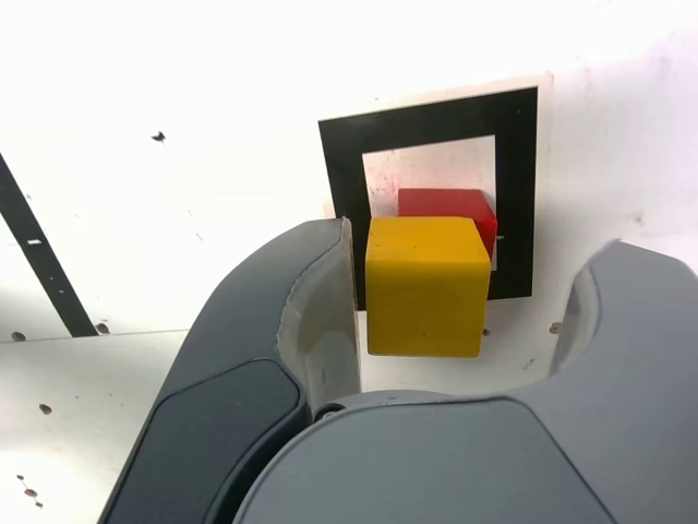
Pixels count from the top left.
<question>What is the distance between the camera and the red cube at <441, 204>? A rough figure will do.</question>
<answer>about 19cm</answer>
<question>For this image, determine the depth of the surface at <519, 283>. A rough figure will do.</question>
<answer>about 23cm</answer>
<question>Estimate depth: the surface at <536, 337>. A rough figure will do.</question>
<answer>about 24cm</answer>
